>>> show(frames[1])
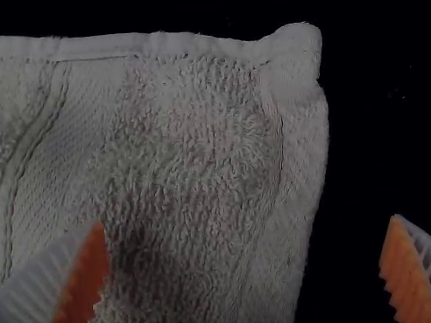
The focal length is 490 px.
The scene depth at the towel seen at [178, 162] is 129 mm.
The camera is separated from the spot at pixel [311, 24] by 126 mm.
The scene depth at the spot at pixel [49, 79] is 149 mm.
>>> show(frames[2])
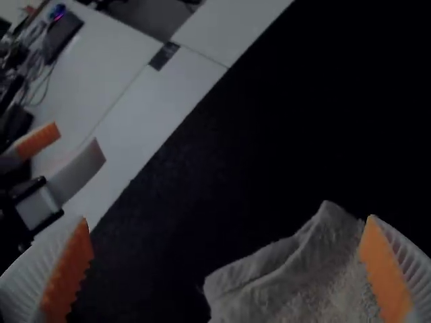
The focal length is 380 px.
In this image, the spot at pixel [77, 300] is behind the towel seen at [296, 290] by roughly 201 mm.
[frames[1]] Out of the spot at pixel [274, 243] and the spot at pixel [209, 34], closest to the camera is the spot at pixel [274, 243].
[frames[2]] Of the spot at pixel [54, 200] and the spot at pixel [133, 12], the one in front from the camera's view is the spot at pixel [54, 200].
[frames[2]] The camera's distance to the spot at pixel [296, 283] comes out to 153 mm.
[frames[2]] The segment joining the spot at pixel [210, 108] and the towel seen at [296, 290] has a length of 237 mm.
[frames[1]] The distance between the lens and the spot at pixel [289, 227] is 119 mm.
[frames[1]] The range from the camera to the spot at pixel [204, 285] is 120 mm.
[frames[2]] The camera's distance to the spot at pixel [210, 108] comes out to 358 mm.
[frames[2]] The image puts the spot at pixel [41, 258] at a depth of 98 mm.
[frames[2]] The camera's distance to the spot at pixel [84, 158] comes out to 172 mm.
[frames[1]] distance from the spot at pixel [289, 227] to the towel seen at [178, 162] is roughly 34 mm
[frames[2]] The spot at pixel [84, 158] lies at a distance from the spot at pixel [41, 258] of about 82 mm.
